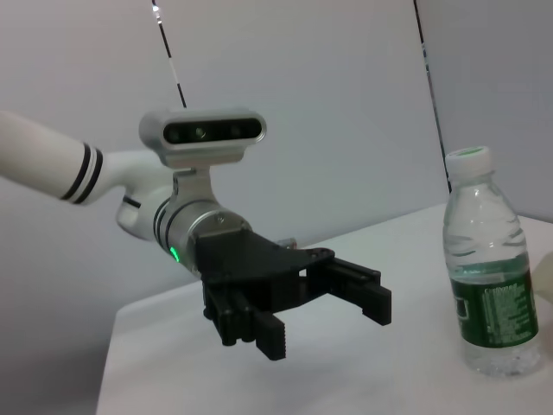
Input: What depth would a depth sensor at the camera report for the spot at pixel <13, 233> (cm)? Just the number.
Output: 79.8
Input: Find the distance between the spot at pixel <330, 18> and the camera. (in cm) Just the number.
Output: 83.3
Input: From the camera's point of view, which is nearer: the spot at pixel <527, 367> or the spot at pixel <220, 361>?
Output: spot at pixel <527, 367>
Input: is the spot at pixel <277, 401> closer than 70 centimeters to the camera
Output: Yes
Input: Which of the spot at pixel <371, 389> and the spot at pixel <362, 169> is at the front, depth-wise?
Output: spot at pixel <371, 389>
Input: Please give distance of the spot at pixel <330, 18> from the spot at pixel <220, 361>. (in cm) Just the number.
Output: 55.7
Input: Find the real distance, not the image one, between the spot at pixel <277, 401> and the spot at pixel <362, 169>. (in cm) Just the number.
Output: 51.1
